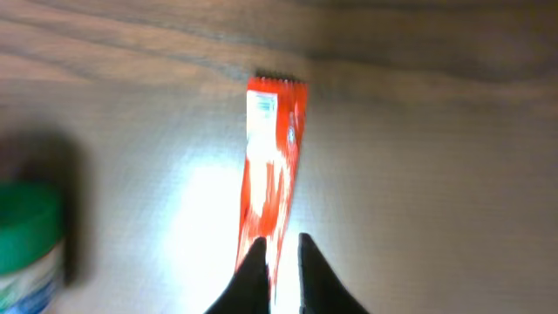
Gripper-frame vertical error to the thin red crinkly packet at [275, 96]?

38mm up

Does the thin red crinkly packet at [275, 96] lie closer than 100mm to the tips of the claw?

yes

